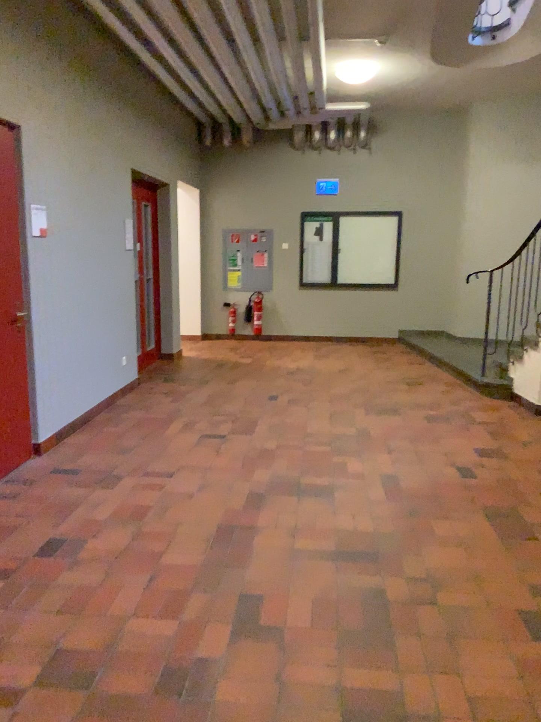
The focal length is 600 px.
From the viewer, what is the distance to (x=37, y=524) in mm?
3123

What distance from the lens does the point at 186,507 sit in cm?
336

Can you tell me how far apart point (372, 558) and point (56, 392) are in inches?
106

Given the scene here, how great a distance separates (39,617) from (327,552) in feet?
4.25

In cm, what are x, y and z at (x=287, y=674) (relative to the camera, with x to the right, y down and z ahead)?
(6, 109, 205)

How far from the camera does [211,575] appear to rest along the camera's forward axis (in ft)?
8.71

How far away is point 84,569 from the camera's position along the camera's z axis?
2684 millimetres

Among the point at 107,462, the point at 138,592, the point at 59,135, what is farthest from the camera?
the point at 59,135

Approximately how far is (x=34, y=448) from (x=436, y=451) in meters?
2.85

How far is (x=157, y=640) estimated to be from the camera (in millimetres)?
2209

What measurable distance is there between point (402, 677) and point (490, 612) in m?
0.57

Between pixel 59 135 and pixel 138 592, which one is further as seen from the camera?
pixel 59 135

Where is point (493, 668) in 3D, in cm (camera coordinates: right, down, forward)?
(78, 110, 209)

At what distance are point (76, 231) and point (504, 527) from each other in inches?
145

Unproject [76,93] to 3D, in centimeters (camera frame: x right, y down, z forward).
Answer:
(-150, -201, 464)

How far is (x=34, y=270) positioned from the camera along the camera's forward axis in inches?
160

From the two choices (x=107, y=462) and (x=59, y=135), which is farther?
(x=59, y=135)

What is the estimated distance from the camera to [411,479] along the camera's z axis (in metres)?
3.83

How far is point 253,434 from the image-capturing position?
4.72m

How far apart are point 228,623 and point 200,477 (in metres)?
1.55

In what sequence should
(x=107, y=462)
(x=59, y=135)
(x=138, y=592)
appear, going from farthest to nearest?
1. (x=59, y=135)
2. (x=107, y=462)
3. (x=138, y=592)

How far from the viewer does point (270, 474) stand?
389cm
